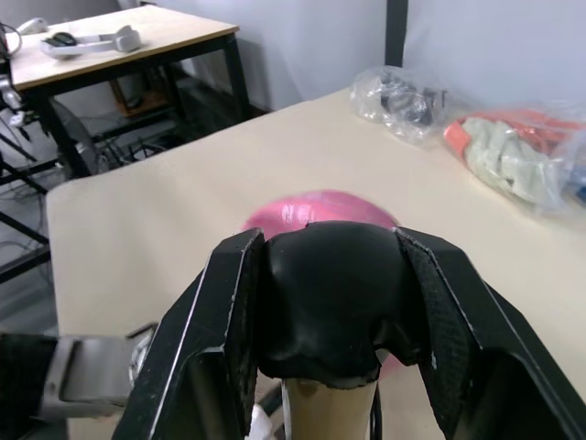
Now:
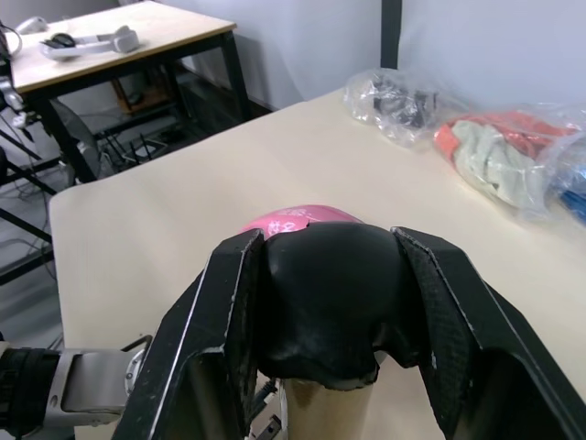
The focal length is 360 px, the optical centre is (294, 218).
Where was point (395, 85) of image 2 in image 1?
[403, 82]
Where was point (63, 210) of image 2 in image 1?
[60, 206]
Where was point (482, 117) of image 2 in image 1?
[494, 114]
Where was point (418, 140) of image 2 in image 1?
[427, 138]
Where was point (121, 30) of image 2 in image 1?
[123, 30]
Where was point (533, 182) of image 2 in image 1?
[550, 177]
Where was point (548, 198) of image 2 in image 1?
[564, 194]
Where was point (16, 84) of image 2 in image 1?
[15, 82]
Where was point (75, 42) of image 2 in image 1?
[76, 41]
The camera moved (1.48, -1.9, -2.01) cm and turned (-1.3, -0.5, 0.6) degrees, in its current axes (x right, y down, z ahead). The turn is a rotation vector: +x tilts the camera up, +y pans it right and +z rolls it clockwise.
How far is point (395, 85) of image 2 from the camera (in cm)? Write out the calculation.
Match in image 1: (403, 82)
Lens distortion: small
Without the rotation = (403, 82) rotated by (1.3, 0.5, -0.6) degrees = (406, 71)
Parallax in y = 71 - 85 = -14 px
Pixels from centre = 71 - 218 = -147 px
Depth = (focal length · move down - pixels from centre · move ahead) / parallax = (360 · (-1.9) - (-147) · (-2.01)) / (-14) = (-684 - 295.47) / (-14) = -979.47 / (-14) = 70.0 cm
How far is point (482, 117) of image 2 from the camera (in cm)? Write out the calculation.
Match in image 1: (494, 114)
Lens distortion: small
Without the rotation = (494, 114) rotated by (1.3, 0.5, -0.6) degrees = (498, 102)
Parallax in x = 498 - 482 = 16 px
Pixels from centre = 498 - 294 = 204 px
Depth = (focal length · move right - pixels from centre · move ahead) / parallax = (360 · 1.48 - 204 · (-2.01)) / 16 = (532.8 - (-410.04)) / 16 = 942.84 / 16 = 58.9 cm
